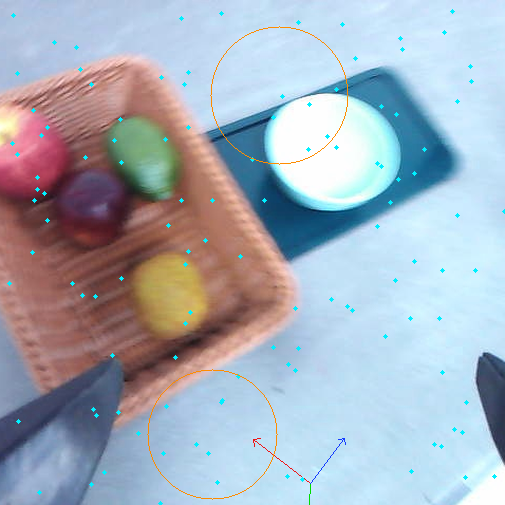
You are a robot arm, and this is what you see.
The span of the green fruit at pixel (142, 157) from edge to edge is five centimetres.
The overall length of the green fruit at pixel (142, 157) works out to eight centimetres.
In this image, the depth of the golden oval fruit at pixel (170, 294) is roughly thirty-seven centimetres.
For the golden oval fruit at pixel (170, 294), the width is six centimetres.
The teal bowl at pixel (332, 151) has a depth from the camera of fifty-one centimetres.
